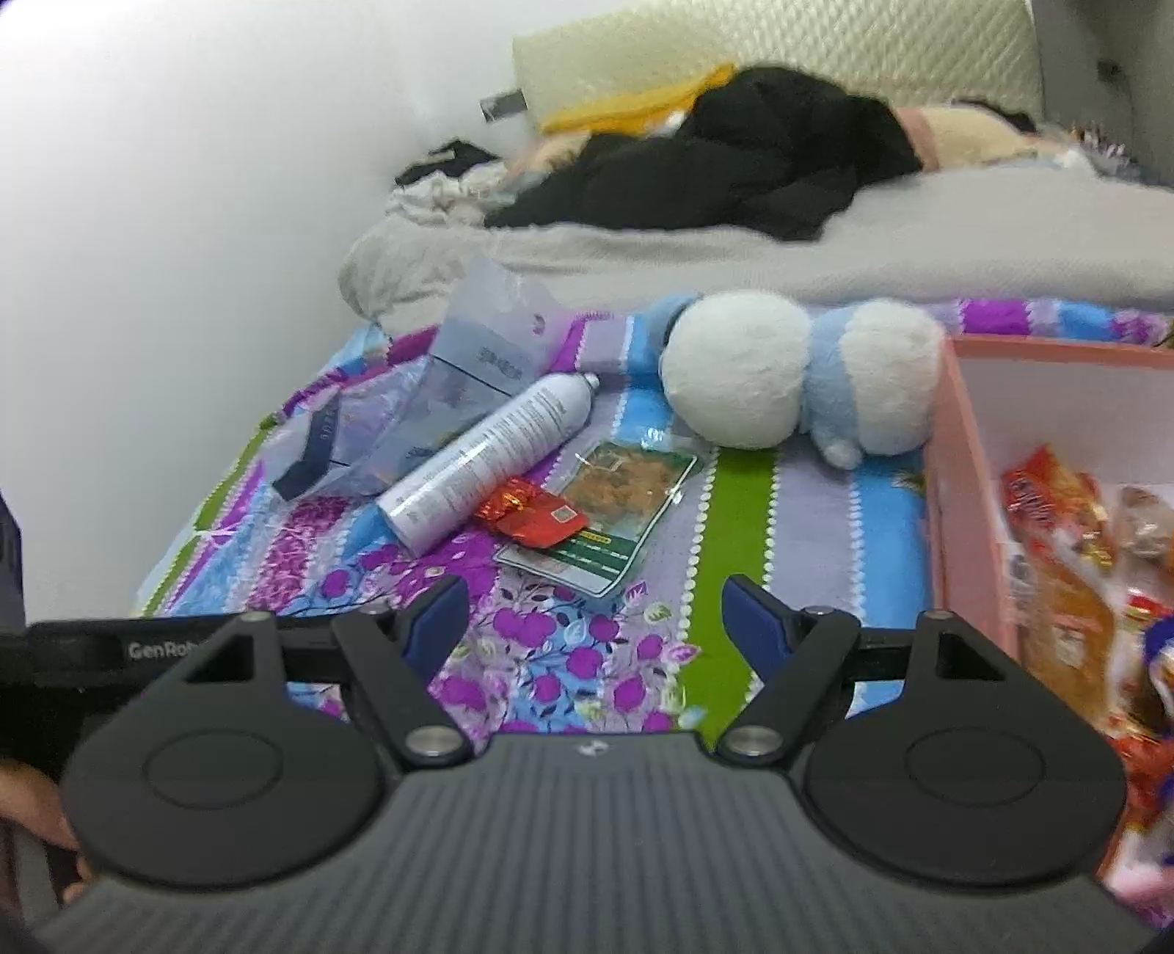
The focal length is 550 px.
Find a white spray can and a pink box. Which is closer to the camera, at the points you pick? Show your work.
White spray can: pixel (499, 448), depth ≈ 44.6 cm
Pink box: pixel (1009, 395), depth ≈ 28.0 cm
Comparison: 28.0 < 44.6
Closer: pink box
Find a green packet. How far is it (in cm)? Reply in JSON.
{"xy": [621, 485], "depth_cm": 41.4}
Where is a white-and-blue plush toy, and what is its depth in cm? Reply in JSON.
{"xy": [752, 369], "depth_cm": 37.1}
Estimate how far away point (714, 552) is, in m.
0.36
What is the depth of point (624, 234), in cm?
64.2
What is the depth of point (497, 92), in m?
1.67
